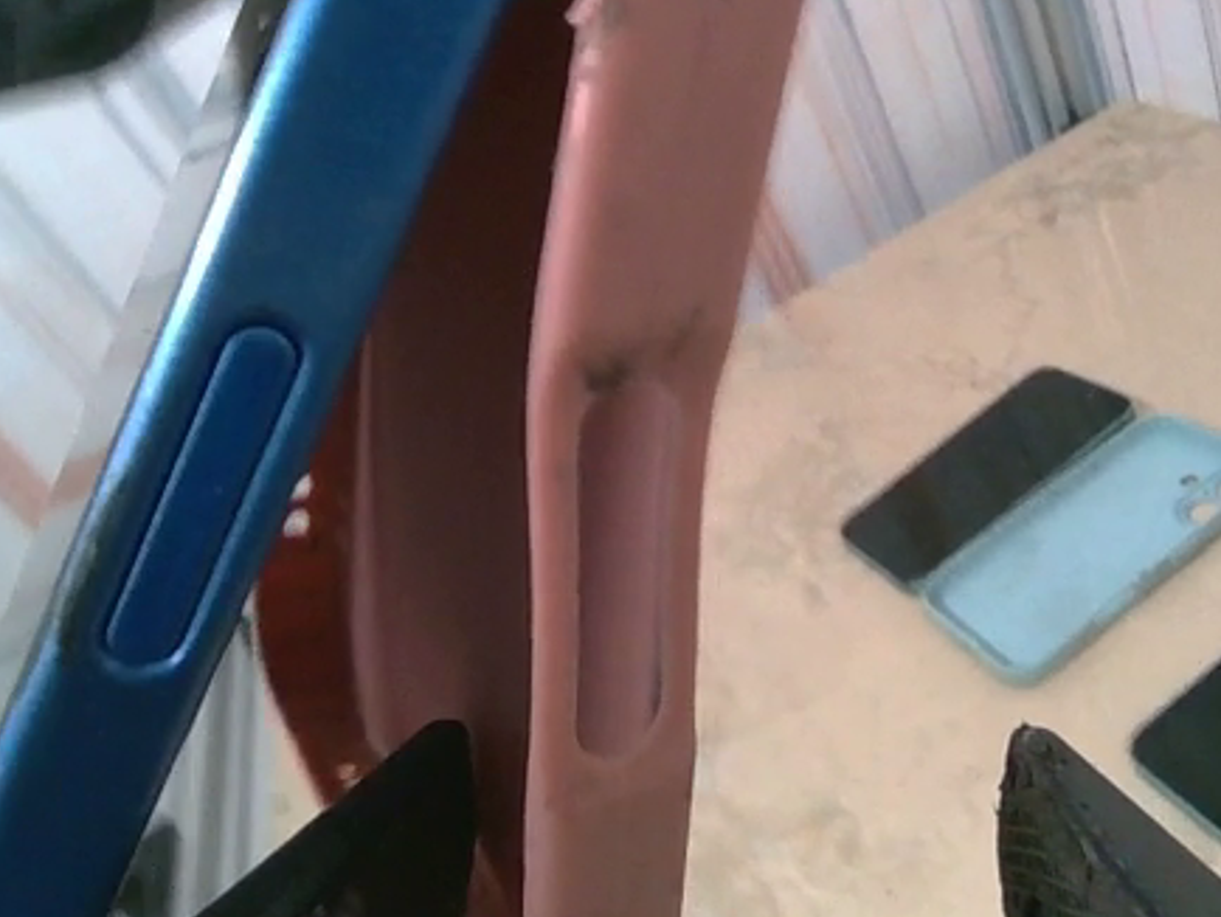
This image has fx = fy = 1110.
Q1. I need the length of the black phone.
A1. I'd guess 14.6 cm.

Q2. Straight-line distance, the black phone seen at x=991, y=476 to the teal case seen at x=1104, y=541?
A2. ~7.2 cm

